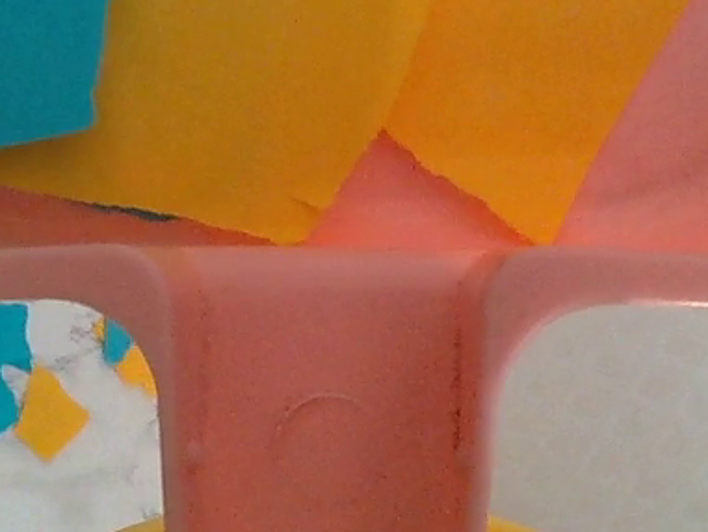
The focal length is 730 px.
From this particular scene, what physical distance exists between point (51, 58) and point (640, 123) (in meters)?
0.070

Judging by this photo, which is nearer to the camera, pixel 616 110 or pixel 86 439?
pixel 616 110

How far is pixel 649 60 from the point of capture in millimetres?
88

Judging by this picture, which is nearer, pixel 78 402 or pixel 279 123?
pixel 279 123

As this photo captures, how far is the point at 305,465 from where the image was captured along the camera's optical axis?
5.6 cm

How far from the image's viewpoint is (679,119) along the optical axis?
0.289 ft

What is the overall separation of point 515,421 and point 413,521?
80.3 cm

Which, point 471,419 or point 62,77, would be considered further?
point 62,77

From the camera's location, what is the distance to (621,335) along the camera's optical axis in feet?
2.557

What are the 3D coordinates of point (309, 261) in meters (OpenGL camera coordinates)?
(-0.003, 0.000, -0.056)

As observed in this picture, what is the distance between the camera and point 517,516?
81.6 cm

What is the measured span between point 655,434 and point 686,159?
74.7 cm

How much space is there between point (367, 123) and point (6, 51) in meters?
0.043

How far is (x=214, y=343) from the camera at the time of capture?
55mm

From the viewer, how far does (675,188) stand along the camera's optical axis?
87 millimetres

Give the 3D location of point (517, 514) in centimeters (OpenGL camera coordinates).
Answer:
(18.6, -28.2, -81.6)

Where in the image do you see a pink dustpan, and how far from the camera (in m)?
(327, 490), 0.057 m

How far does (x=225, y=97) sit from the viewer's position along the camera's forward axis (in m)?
0.086
